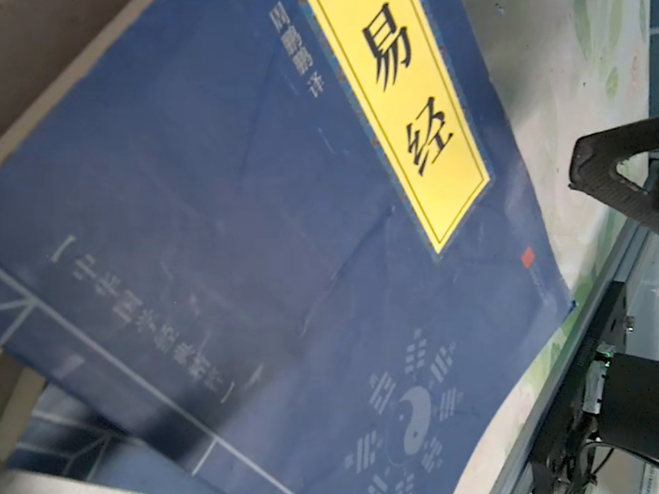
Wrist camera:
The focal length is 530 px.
Comparing the spot at (644,444) and the spot at (410,124), the more distant object is the spot at (644,444).
The spot at (321,185) sits 0.121 m from the camera.
Straight-line distance, the spot at (151,228) to the spot at (81,465): 0.045 m.
The spot at (116,250) lies at roughly 0.084 m from the camera.
The spot at (81,465) has a depth from the camera of 0.097 m.
Along the camera's viewing axis, the spot at (151,228) is 0.089 m out.
From the lens, the spot at (248,160) is about 0.104 m away.
